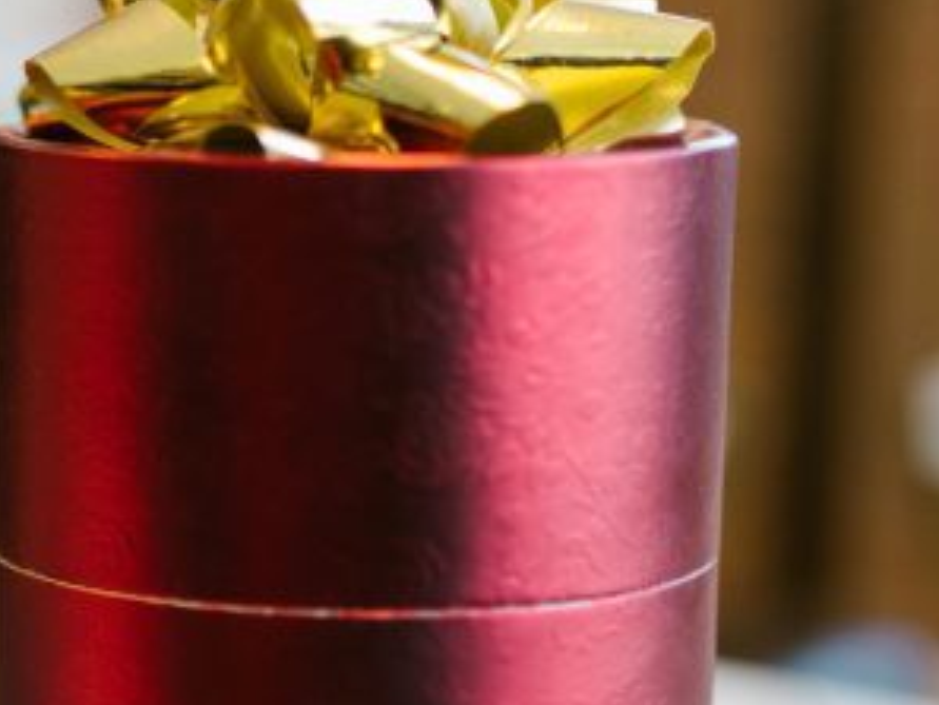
Please report the distance between the lens and the gold gift bow. In inches, please. 21.0 inches
